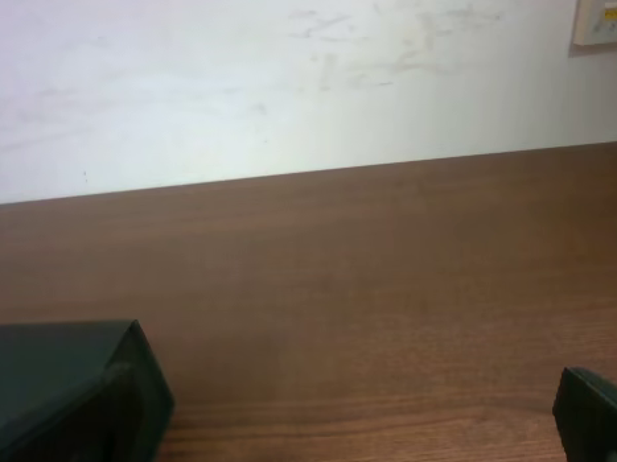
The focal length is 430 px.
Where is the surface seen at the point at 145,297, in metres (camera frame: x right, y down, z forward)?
(-0.155, 0.064, 0.427)

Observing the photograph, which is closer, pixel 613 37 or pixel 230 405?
pixel 230 405

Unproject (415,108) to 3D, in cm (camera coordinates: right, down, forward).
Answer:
(14.9, -16.9, 58.2)

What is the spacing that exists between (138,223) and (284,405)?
1.162ft

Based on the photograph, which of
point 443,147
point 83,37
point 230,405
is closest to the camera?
point 230,405

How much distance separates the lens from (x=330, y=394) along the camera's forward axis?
300 mm

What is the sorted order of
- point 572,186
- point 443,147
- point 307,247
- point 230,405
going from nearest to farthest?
point 230,405, point 307,247, point 572,186, point 443,147

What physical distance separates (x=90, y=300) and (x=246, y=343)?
0.597ft

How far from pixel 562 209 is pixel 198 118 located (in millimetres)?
472

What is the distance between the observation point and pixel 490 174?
1.814ft

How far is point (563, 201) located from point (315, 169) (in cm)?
33.3

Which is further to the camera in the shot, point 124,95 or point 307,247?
point 124,95

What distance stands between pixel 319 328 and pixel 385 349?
0.195 ft

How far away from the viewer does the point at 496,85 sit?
1.836 ft

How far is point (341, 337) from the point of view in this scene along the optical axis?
34.4cm

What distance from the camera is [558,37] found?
1.714 feet

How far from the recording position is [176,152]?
620 millimetres

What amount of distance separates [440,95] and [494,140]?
10.9cm

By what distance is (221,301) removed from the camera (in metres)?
0.405

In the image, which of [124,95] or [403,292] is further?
[124,95]

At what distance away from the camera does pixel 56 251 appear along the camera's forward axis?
0.528 meters

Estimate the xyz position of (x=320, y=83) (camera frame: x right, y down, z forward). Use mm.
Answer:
(17, -195, 567)

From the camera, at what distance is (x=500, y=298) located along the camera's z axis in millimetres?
354
